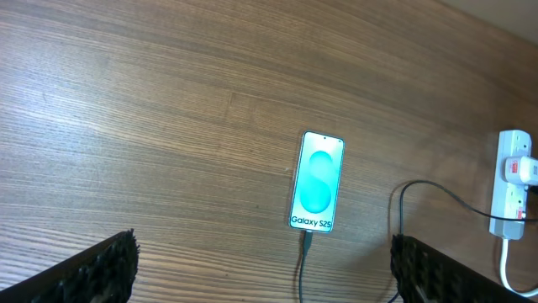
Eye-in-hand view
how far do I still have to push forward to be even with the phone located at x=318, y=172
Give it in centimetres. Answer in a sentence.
Measured along the approach axis, the fingertips are short of the phone located at x=318, y=172 by 29.0 centimetres.

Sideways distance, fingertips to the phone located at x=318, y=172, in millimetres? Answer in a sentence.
Measured left/right from the fingertips, the phone located at x=318, y=172 sits 74 millimetres to the right.

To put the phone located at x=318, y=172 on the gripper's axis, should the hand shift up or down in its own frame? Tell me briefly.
Shift down.

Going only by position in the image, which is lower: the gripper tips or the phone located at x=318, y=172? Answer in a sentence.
In the image, the gripper tips appear lower than the phone located at x=318, y=172.

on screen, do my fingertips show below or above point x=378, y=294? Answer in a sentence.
In the picture, the fingertips are above point x=378, y=294.

